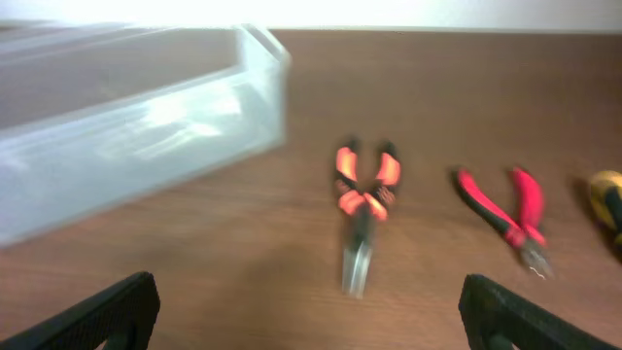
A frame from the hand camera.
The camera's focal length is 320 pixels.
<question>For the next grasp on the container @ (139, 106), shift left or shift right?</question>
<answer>left</answer>
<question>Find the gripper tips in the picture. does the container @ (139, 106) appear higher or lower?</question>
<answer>higher</answer>
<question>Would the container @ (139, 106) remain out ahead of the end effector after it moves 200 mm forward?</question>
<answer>no</answer>
